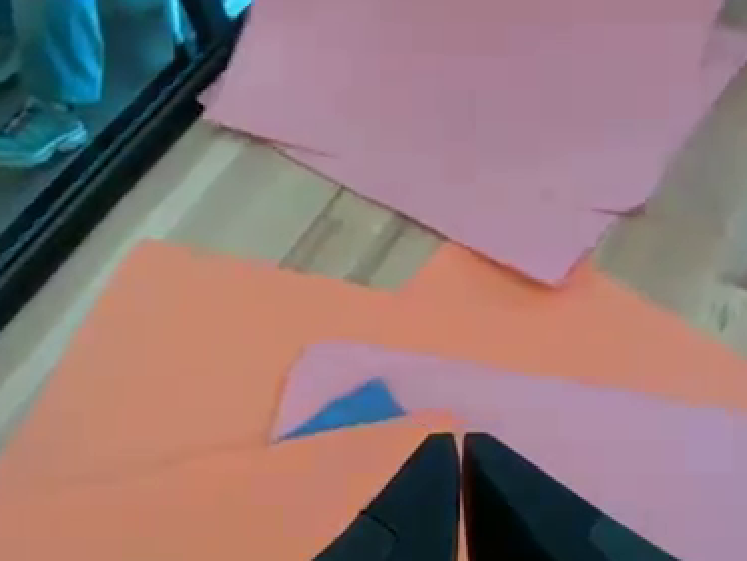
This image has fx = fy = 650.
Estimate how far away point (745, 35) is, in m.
0.42
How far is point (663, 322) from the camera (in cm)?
32.9
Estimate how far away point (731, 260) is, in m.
0.34
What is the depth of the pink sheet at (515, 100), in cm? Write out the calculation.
Physical size ≈ 32.9 cm
Endpoints: (215, 100), (693, 100)
Size in the image = 693 - 215 = 478 px
Distance = focal length * physical size / size in the image = 650 * 32.9 / 478 = 44.7 cm
